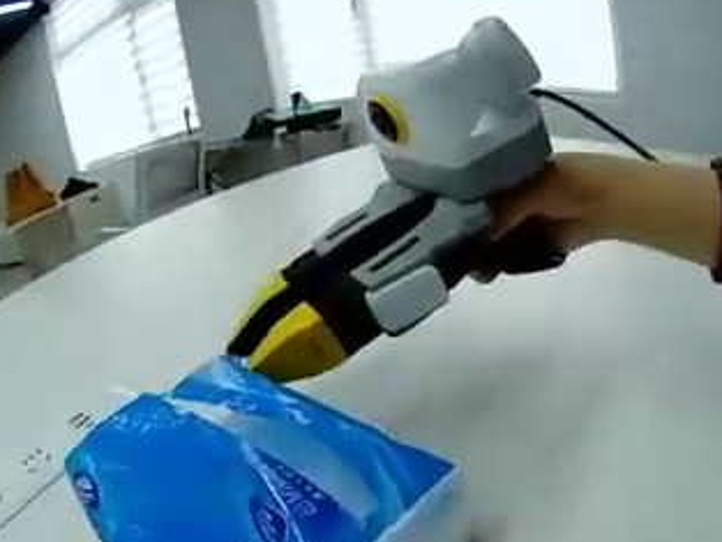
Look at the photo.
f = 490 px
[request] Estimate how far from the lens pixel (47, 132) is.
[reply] Around 13.2 feet
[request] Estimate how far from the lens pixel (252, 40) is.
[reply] Around 9.3 feet
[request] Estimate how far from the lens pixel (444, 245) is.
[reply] Around 0.7 feet
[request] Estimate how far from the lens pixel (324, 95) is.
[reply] Around 9.2 feet
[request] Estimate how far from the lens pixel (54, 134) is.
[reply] Around 13.2 feet
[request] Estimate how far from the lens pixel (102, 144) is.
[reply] Around 12.8 feet
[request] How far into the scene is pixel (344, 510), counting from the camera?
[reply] Around 0.4 feet
